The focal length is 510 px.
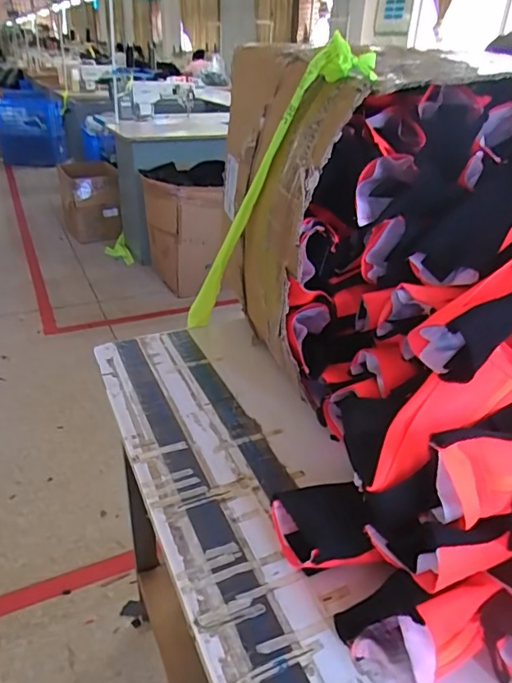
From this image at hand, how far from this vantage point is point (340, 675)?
42.9 centimetres

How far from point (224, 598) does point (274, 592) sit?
49 millimetres

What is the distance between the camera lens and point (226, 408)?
0.742 metres

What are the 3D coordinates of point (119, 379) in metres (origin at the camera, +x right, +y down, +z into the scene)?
(-0.213, 0.059, 0.790)

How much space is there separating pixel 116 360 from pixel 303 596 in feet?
1.616

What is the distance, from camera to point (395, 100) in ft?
2.372

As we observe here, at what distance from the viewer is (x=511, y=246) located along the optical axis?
626 millimetres

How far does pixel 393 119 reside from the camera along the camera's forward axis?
2.348ft

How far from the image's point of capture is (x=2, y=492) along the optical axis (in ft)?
4.996

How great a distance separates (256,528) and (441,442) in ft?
0.767

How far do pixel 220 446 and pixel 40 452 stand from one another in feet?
4.057

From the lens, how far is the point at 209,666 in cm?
43.5

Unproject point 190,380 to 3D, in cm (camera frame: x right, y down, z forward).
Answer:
(-10.3, 6.2, 80.3)

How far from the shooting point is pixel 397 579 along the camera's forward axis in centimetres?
45.1

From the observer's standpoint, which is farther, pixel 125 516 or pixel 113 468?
pixel 113 468

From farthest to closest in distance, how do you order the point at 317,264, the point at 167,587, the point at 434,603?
the point at 167,587 > the point at 317,264 > the point at 434,603

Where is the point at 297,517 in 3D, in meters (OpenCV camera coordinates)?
(0.044, 0.185, 0.534)

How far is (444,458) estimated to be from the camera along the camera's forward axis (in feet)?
1.414

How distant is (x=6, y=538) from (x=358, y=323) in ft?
3.905

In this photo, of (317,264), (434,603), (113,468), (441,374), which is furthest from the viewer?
(113,468)

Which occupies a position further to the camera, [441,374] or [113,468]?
[113,468]

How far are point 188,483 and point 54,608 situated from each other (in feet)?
2.866
